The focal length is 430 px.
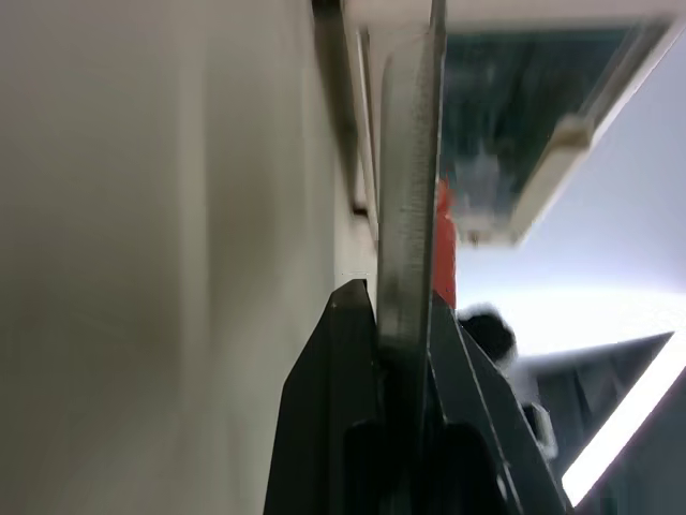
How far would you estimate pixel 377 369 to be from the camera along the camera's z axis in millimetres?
65

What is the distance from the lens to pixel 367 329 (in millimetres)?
70

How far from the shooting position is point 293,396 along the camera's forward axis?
6.4cm

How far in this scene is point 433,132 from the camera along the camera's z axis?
5.8 cm

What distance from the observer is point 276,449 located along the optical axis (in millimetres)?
60

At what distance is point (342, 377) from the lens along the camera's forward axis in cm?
6.2

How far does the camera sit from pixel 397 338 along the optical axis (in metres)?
0.06
